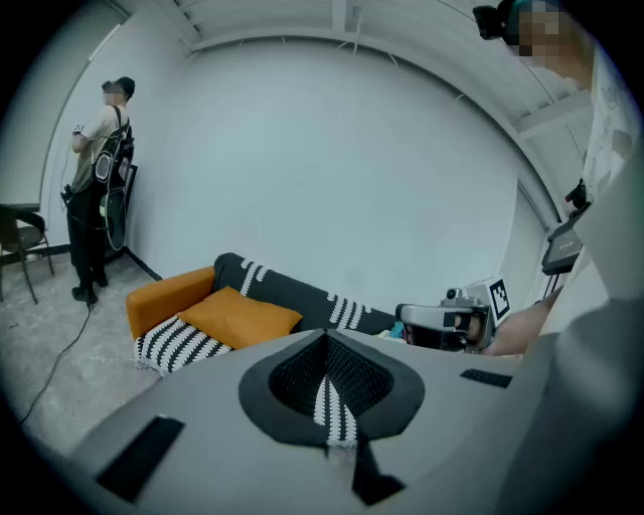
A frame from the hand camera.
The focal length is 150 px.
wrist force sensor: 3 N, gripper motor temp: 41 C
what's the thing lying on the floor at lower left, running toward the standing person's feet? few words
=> a dark cable
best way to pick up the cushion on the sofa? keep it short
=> Pinch a corner or edge and lift gently.
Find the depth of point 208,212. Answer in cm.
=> 88.5 cm
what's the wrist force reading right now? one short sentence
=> The wrist force sensor reads 3 N.
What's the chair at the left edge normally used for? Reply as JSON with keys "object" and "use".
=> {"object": "chair", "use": "sitting on"}
